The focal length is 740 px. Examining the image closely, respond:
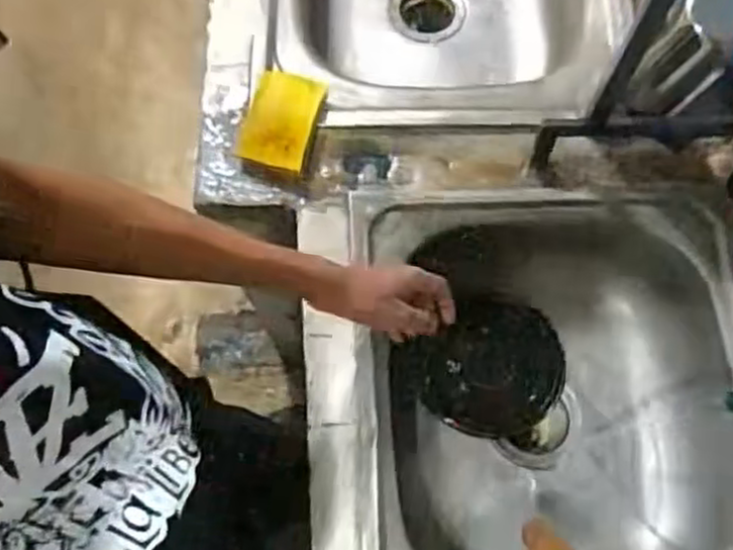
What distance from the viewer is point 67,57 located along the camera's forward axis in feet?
5.888

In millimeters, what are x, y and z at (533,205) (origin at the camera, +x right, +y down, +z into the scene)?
(177, -73, 780)

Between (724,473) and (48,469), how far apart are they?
690 millimetres

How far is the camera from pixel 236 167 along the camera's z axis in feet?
2.687

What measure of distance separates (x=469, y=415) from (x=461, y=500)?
0.089 m

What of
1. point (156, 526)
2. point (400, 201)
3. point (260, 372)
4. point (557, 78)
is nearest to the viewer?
point (156, 526)

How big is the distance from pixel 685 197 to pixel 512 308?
220 mm

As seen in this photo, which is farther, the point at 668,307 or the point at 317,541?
the point at 668,307

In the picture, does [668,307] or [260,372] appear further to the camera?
[260,372]

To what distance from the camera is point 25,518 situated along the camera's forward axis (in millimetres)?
366

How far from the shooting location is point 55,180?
49.0cm

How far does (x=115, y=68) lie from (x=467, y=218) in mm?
1286

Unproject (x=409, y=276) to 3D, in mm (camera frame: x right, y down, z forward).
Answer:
(38, 1, 659)

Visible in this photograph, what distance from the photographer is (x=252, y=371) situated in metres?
1.482

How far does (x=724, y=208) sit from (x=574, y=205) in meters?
0.162

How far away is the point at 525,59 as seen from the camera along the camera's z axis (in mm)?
1023

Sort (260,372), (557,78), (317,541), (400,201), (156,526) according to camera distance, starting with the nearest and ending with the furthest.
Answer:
(156,526), (317,541), (400,201), (557,78), (260,372)

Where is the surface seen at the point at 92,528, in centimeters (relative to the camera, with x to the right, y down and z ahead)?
(-15.0, 13.9, 40.5)

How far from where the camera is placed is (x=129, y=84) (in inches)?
67.32

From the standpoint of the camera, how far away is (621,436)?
31.86 inches

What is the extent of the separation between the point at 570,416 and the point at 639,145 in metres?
0.305

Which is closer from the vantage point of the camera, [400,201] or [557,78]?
[400,201]

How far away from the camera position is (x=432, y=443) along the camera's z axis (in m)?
0.797
